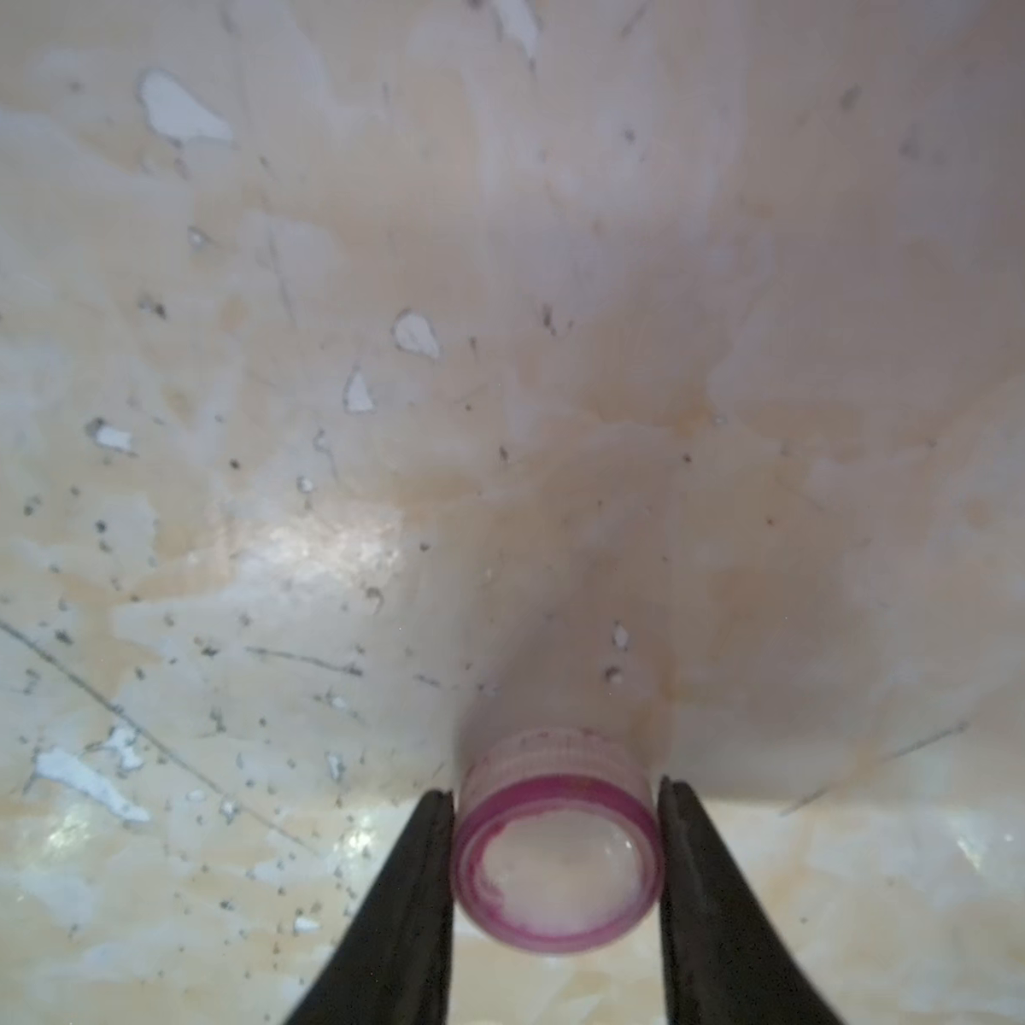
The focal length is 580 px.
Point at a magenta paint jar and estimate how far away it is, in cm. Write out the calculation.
Location: (555, 866)
Opposite edges: (454, 840), (658, 840)
Span in pixels = 658 - 454 = 204 px
True span: about 3.0 cm
Distance = focal length * true span / span in pixels = 580 * 3.0 / 204 = 8.5 cm
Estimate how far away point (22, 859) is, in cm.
10.9
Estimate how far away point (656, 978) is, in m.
0.117
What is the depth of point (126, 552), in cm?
8.7
